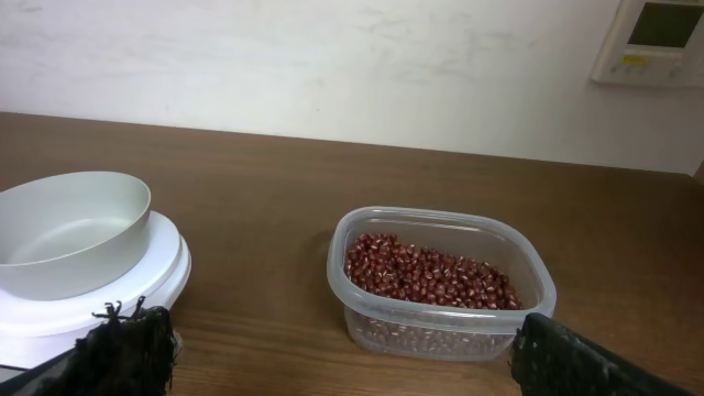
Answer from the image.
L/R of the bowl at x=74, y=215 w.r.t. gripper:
left
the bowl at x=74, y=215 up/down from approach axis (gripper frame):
down: 2.9 inches
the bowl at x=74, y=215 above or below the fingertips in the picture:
above
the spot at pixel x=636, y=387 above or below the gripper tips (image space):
below
